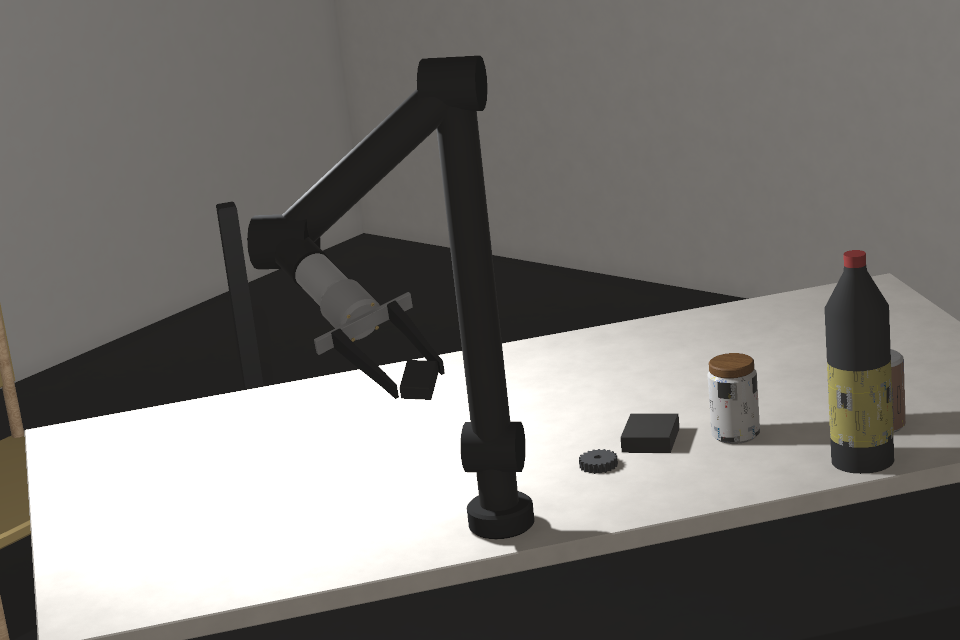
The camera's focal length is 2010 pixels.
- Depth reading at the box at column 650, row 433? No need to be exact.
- 10 ft
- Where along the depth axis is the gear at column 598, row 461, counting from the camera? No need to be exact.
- 10 ft
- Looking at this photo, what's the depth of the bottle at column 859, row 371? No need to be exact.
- 9 ft
